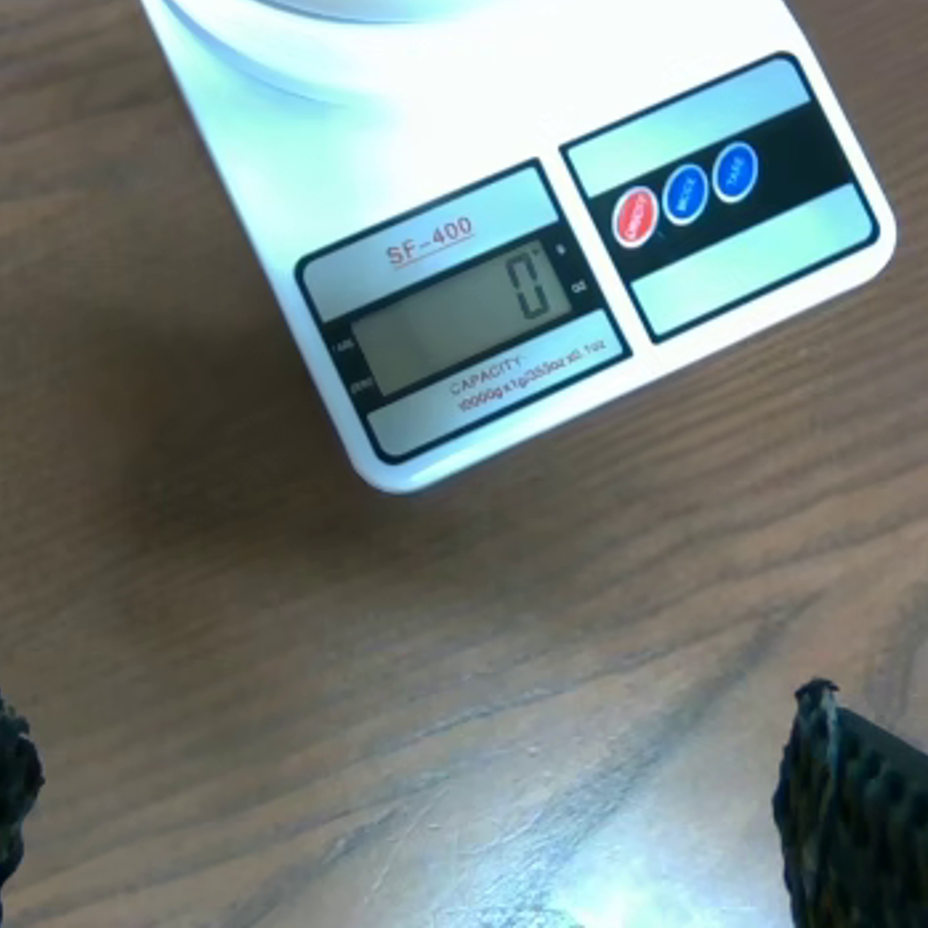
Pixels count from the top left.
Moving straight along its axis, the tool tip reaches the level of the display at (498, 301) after 13.6 cm.
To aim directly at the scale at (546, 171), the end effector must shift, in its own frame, up.
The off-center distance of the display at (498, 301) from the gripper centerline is 2.1 cm right.
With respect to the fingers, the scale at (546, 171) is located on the right.
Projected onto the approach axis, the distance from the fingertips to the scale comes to 15.4 cm.
